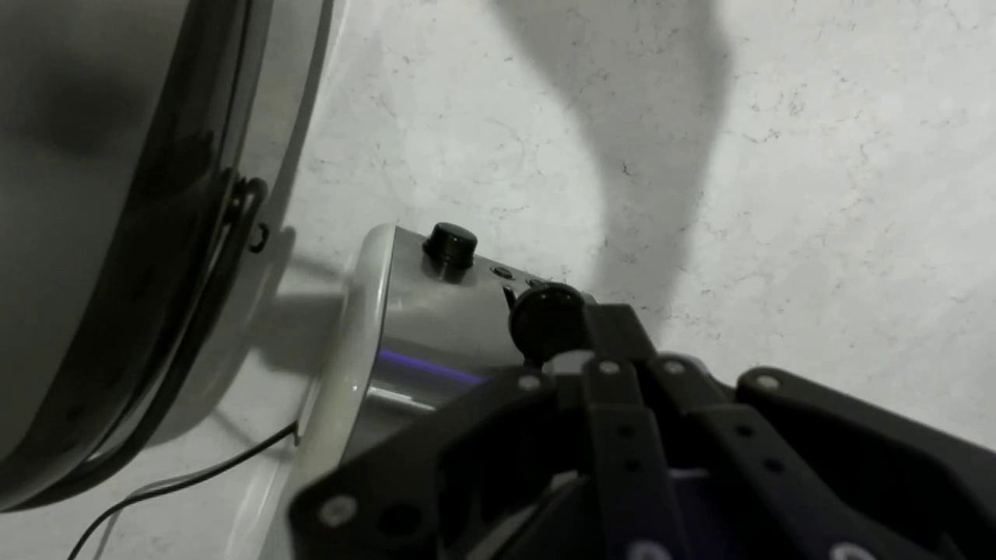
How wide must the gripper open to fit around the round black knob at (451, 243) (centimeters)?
2.5
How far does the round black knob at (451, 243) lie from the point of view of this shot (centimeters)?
30.1
